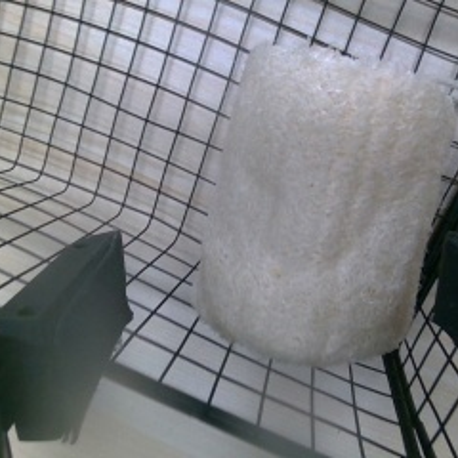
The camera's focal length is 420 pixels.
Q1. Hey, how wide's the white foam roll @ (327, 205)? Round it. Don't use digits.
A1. Two inches.

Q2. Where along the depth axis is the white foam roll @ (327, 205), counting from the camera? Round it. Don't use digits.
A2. Four inches.

